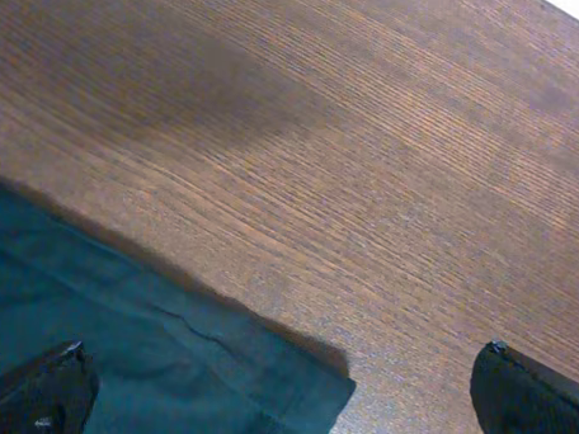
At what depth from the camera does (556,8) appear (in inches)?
11.35

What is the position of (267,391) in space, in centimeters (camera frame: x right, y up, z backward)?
(-1.2, -9.1, -21.6)

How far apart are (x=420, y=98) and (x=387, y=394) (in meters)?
0.178

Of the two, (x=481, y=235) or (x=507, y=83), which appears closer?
(x=481, y=235)

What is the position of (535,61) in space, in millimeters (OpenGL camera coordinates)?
(166, 105, -278)

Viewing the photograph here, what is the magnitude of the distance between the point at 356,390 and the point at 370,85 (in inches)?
7.05

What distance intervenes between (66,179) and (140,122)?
5.0cm

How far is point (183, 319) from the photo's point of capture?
0.216m

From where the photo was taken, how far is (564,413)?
6.8cm

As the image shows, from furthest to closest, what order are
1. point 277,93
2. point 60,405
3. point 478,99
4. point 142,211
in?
point 478,99 → point 277,93 → point 142,211 → point 60,405

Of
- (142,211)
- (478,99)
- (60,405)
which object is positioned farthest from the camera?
(478,99)

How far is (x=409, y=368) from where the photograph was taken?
231mm

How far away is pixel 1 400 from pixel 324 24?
0.834 feet

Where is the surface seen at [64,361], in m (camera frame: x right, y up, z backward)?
(-0.047, -0.030, -0.085)

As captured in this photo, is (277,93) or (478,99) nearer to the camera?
(277,93)

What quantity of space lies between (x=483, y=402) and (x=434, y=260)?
15.7cm

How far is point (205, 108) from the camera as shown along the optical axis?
0.778 ft

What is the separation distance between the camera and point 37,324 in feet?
0.672

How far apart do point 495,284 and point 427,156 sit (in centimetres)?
8.7

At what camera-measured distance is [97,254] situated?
0.705 ft

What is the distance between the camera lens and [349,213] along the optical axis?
24.0cm

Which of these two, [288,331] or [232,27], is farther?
[232,27]

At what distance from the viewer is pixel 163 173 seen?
0.746 feet
